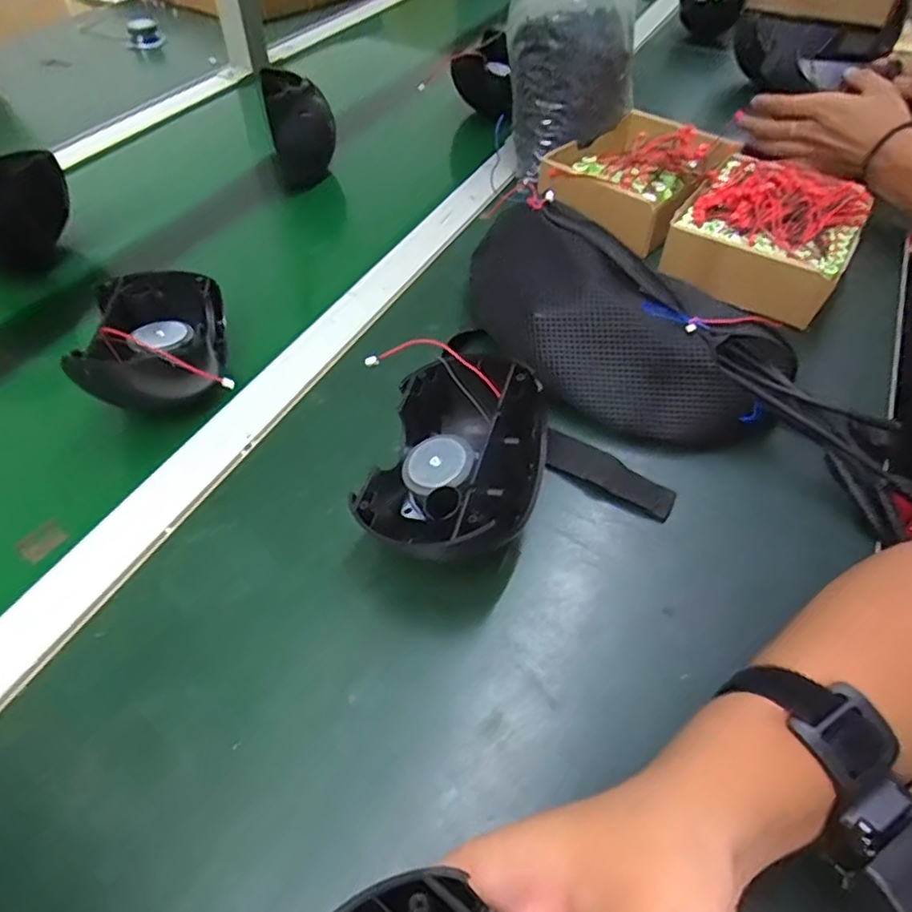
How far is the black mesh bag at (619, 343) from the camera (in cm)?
46.8
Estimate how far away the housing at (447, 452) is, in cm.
37.7
